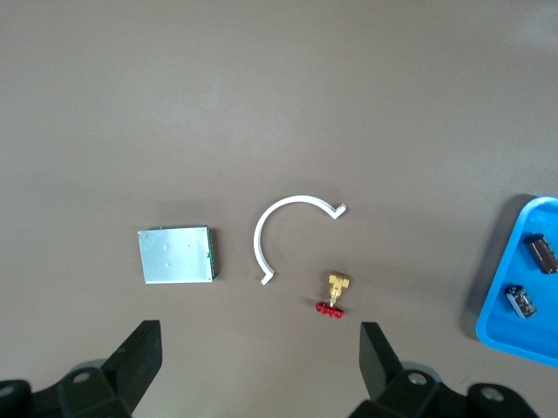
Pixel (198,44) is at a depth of 57.8 cm.
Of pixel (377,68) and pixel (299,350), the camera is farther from pixel (299,350).
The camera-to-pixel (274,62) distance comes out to 56.6 cm.
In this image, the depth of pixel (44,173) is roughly 65.0 cm.
